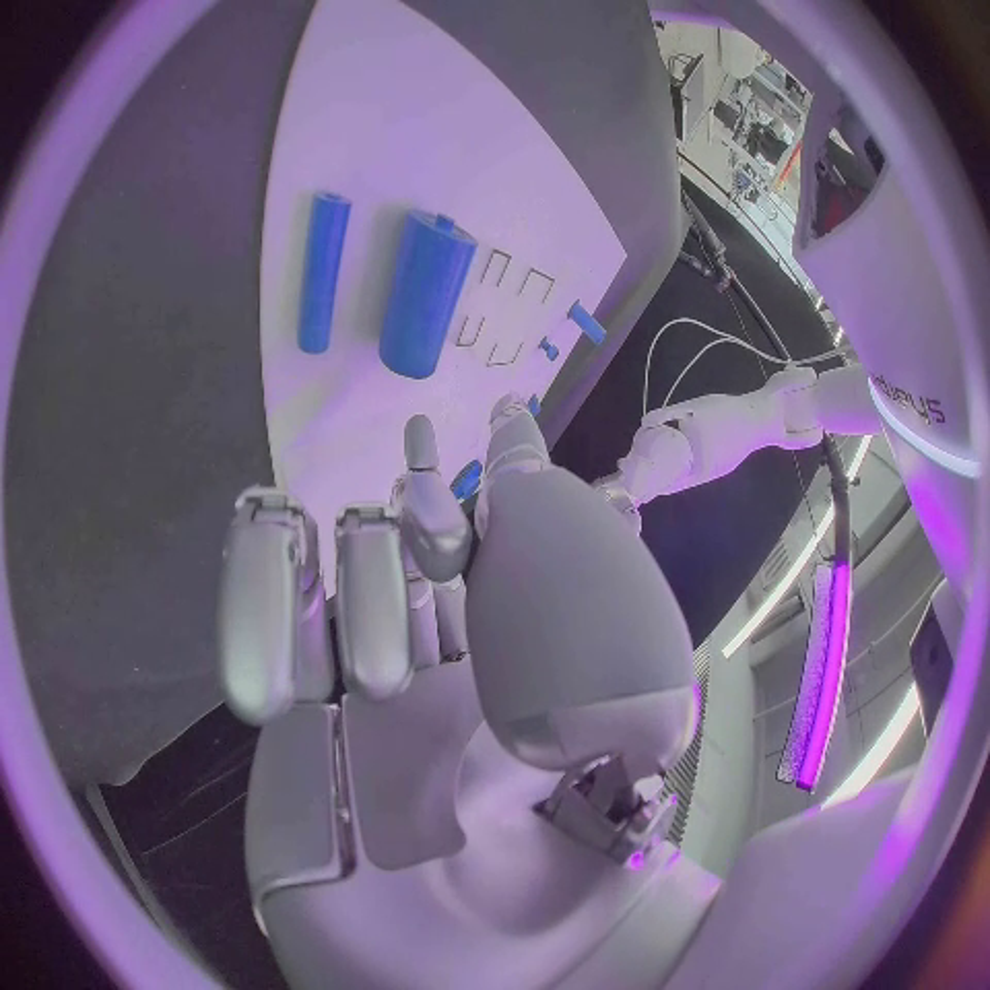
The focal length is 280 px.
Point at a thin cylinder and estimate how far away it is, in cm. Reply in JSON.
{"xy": [324, 269], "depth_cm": 8.1}
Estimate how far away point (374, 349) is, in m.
0.137
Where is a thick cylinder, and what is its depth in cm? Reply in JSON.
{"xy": [430, 291], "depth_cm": 10.2}
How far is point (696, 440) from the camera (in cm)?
36.9
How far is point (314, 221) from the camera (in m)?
0.070
